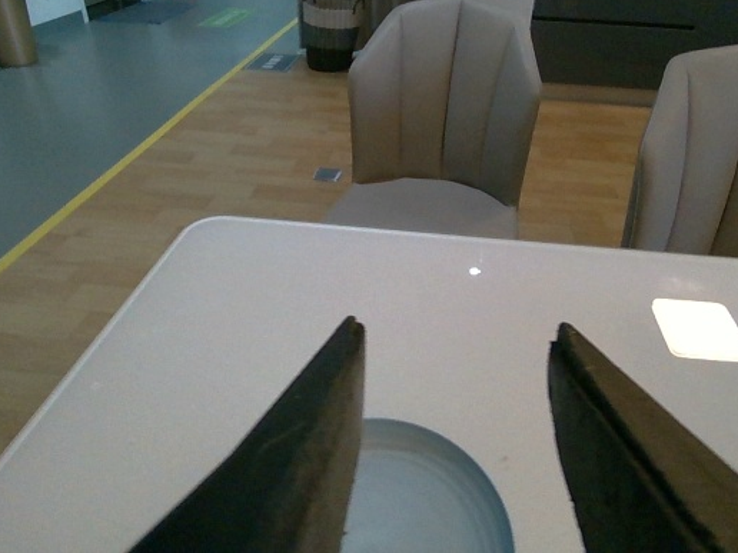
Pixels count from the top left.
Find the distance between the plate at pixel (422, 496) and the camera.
It's roughly 430 millimeters from the lens.

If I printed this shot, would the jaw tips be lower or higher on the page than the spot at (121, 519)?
In the shot, the jaw tips appear higher than the spot at (121, 519).

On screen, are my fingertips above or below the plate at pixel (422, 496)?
In the image, the fingertips are above the plate at pixel (422, 496).

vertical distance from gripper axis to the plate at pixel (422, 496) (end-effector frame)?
Jog 329 millimeters down.

